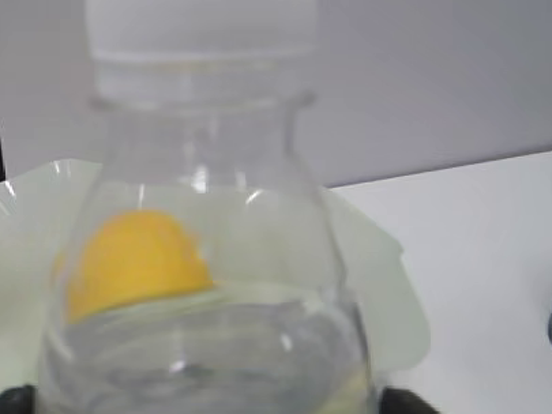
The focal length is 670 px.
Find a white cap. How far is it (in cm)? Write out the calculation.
Position in the image: (183, 8)
Edges: (88, 19), (315, 1)
Size in the image = √((315 − 88)² + (19 − 1)²) = 228 px
Physical size ≈ 12.4 cm
Depth = focal length × physical size ÷ size in the image = 670 × 12.4 ÷ 228 = 36.4 cm
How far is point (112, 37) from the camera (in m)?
0.343
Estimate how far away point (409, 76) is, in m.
0.410
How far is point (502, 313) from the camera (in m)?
0.309
